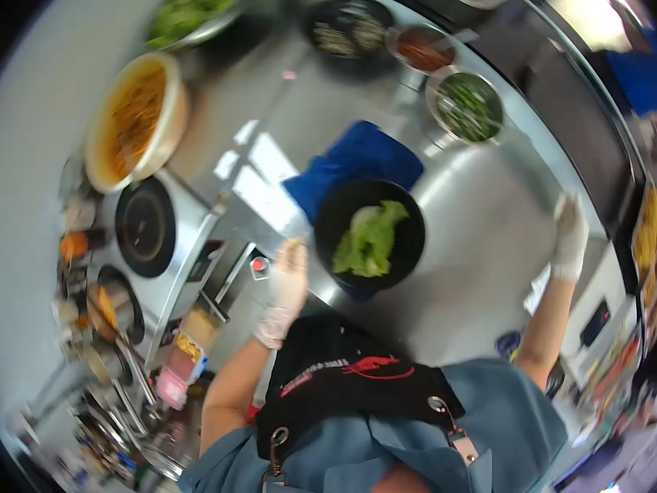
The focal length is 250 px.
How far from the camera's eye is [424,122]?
486mm

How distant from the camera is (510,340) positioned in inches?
19.36

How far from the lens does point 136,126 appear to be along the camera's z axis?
1.520 ft

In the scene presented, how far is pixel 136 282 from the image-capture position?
57.6cm

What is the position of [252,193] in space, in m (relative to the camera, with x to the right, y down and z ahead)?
(-0.159, -0.111, 0.502)

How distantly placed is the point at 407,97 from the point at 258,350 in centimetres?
57.2

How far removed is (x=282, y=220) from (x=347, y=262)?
6.42 inches

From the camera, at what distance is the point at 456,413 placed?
0.672 ft

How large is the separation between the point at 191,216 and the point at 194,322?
2.255 ft

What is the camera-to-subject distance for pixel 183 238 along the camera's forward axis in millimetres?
533

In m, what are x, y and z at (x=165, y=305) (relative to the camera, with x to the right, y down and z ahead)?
(-0.446, 0.153, 0.570)

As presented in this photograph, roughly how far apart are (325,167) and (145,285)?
586mm

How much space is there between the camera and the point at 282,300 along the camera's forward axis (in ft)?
1.201

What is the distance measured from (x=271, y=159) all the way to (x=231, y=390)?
430 millimetres

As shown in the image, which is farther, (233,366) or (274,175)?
(274,175)

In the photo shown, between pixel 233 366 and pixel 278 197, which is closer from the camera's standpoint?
pixel 233 366

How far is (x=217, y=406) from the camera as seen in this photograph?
302mm

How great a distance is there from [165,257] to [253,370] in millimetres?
396

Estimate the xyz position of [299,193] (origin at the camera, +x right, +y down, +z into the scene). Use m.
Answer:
(-0.056, -0.104, 0.485)

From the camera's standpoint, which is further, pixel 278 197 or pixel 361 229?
pixel 278 197

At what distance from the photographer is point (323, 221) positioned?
0.481 metres
